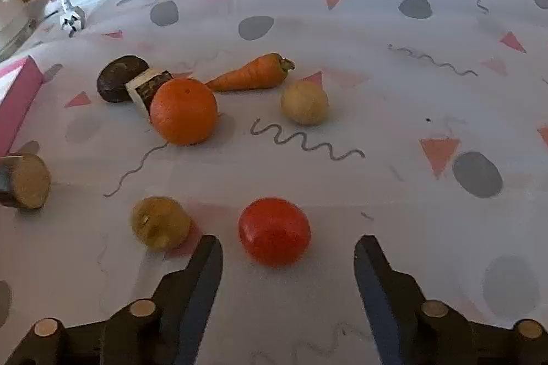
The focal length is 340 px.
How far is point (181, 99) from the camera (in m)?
0.17
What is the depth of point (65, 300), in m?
0.13
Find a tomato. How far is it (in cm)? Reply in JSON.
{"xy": [274, 229], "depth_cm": 12.9}
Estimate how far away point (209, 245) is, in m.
0.11
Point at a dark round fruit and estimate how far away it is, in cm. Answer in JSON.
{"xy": [112, 80], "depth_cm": 21.8}
